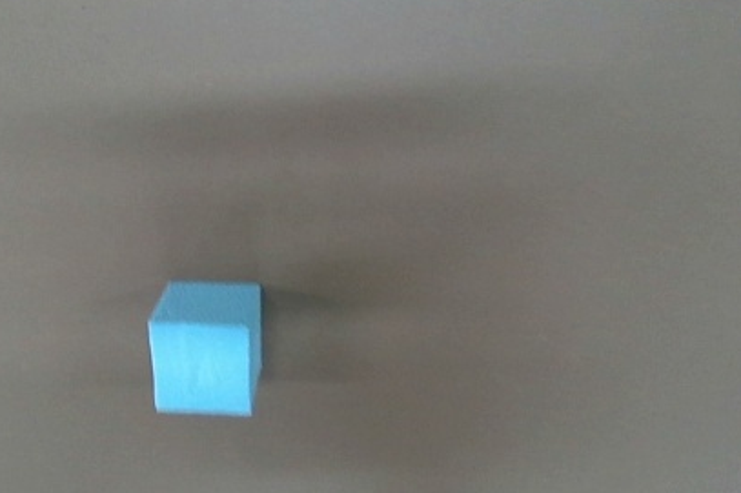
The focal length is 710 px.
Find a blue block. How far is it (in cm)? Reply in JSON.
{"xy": [204, 322], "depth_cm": 41.3}
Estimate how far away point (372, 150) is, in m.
0.415
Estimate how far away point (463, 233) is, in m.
0.434
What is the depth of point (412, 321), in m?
0.462
